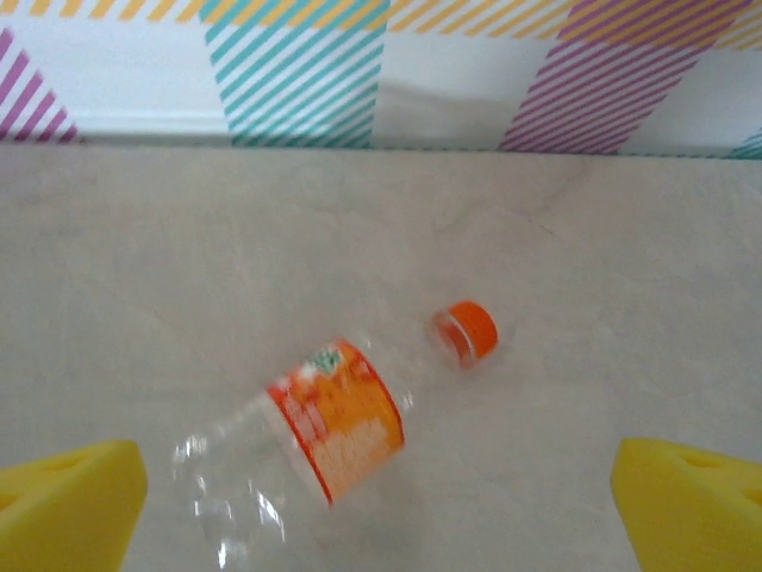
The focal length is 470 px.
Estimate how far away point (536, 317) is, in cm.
26.4
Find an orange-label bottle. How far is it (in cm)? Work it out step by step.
Position in the image: (335, 402)
Edge pixels: (310, 358), (372, 471)
Apparent size = √((372 − 310)² + (471 − 358)²) = 129 px
Real size ≈ 5.2 cm
Distance from the camera = focal length × real size / apparent size = 470 × 5.2 / 129 = 18.9 cm
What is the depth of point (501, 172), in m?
0.30
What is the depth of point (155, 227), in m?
0.26
